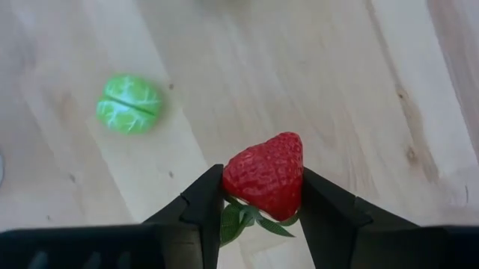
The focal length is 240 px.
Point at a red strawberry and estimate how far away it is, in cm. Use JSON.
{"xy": [263, 171], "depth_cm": 8.3}
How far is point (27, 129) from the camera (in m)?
0.237
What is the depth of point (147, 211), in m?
0.240
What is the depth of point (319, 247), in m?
0.081
